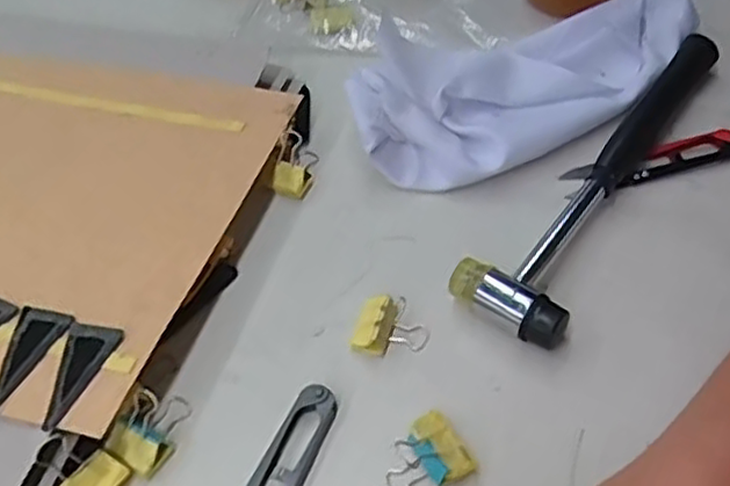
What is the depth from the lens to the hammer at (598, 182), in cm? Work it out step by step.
Edge pixels: (696, 32), (519, 340)
True size parallel to the image plane ≈ 19.8 cm
Apparent size = sqrt((696 - 519)^2 + (340 - 32)^2) = 355 px
Focal length ≈ 750 px
Depth = focal length * true size / apparent size = 750 * 19.8 / 355 = 41.8 cm
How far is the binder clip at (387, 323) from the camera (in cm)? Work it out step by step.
Edge pixels: (351, 337), (429, 337)
True size parallel to the image plane ≈ 3.8 cm
Apparent size = 429 - 351 = 78 px
Depth = focal length * true size / apparent size = 750 * 3.8 / 78 = 36.5 cm
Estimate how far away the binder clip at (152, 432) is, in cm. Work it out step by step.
Edge pixels: (177, 396), (136, 476)
True size parallel to the image plane ≈ 4.0 cm
Apparent size = sqrt((177 - 136)^2 + (476 - 396)^2) = 90 px
Depth = focal length * true size / apparent size = 750 * 4.0 / 90 = 33.3 cm
